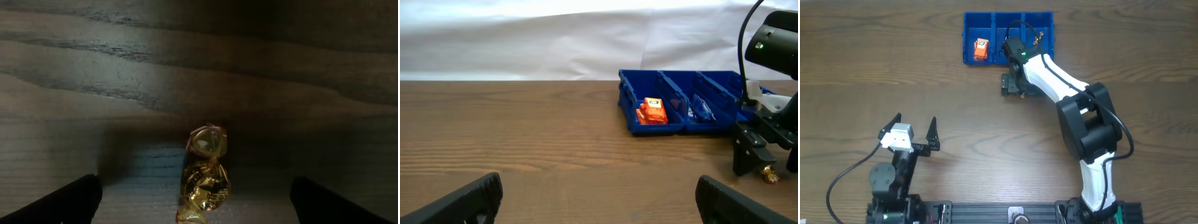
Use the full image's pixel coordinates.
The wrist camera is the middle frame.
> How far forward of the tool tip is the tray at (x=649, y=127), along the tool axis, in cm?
About 26.2 cm
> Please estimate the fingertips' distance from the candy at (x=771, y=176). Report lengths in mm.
About 360 mm
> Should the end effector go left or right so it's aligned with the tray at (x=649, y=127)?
Right
